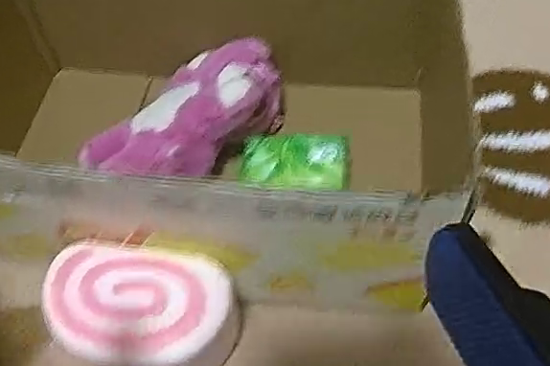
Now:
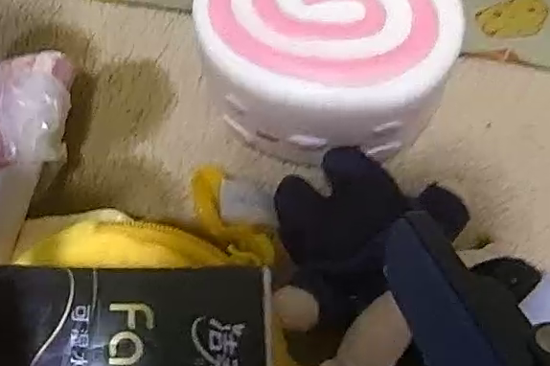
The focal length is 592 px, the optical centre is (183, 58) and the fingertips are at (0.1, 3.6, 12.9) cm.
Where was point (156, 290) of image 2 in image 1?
out of view
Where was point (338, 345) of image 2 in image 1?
out of view
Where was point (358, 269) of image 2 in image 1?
out of view
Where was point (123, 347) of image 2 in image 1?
out of view
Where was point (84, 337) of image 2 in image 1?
out of view
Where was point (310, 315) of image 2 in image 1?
out of view
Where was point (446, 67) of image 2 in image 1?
[212, 333]
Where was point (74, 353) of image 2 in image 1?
out of view
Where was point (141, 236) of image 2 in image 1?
out of view
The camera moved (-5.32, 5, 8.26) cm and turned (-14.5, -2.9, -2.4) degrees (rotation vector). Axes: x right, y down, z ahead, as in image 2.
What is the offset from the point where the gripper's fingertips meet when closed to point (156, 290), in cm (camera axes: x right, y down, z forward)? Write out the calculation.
Same point in image 1: out of view, so can't triangulate
Estimated depth ≈ 11.5 cm
Right of the camera ≈ -0.5 cm
Down from the camera ≈ 4.8 cm
From the fingertips = (right, down, depth) - fingertips = (-0.5, 4.8, 11.5) - (0.1, 3.6, 12.9) = (-0.6, 1.2, -1.4) cm
Between the fingers? yes
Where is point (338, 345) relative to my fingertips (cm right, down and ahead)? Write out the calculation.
Same point in image 1: out of view, so can't triangulate
Estimated depth ≈ 13.5 cm
Right of the camera ≈ 4.0 cm
Down from the camera ≈ 7.3 cm
From the fingertips = (right, down, depth) - fingertips = (4.0, 7.3, 13.5) - (0.1, 3.6, 12.9) = (3.9, 3.7, 0.6) cm
Between the fingers? no
